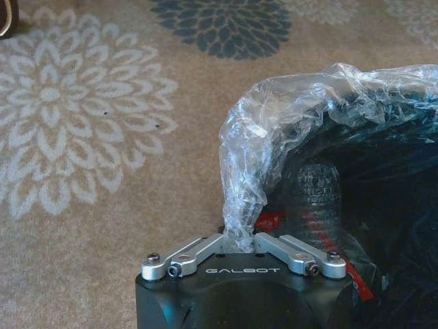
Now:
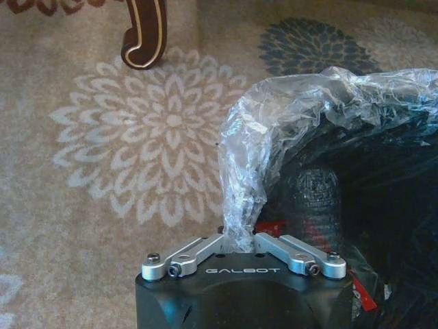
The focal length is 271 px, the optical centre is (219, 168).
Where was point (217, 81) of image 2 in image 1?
[101, 43]
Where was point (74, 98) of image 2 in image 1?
out of view
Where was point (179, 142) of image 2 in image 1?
[59, 118]
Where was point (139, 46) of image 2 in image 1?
out of view
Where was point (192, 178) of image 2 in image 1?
[79, 156]
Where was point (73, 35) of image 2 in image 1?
out of view
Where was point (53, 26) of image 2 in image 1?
out of view
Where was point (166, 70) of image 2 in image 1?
[34, 36]
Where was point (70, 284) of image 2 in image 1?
out of view
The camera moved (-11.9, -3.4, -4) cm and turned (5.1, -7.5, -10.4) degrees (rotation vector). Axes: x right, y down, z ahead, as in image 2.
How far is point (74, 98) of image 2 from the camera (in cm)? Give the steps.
Same point in image 1: out of view, so can't triangulate
Depth by eye ~ 54.5 cm
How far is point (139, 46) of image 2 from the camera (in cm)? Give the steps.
Same point in image 1: out of view, so can't triangulate
Depth by eye ~ 56.6 cm
